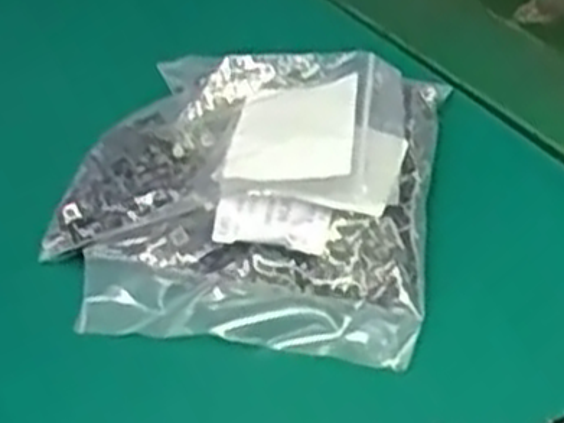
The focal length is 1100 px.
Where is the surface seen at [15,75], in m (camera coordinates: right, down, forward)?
(-0.227, -0.115, 0.963)

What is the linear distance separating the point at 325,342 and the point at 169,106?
0.140m

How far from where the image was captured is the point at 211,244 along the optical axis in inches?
16.81

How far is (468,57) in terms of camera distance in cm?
51.5

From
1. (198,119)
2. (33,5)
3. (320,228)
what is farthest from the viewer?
(33,5)

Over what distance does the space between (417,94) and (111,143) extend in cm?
13.6

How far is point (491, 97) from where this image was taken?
0.523 m

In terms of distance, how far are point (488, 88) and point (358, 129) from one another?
0.108m

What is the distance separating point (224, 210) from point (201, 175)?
2.2 centimetres

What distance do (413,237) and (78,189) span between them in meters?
0.137

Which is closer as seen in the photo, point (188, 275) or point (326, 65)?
point (188, 275)

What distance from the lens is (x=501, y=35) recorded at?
0.503m

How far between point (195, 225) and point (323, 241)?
0.050 metres

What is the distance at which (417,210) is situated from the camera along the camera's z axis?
436 mm

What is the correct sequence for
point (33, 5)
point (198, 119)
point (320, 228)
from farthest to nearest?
point (33, 5)
point (198, 119)
point (320, 228)

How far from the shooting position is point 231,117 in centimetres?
46.9

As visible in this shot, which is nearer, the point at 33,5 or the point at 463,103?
the point at 463,103

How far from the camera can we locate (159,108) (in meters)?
0.487

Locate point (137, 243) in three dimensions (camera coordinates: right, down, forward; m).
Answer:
(-0.056, 0.013, 0.434)

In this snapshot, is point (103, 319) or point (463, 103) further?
point (463, 103)

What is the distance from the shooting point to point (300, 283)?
0.419 meters

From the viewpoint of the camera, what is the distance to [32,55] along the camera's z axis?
925 mm

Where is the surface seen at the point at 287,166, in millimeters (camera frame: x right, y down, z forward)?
(2, -17, 422)
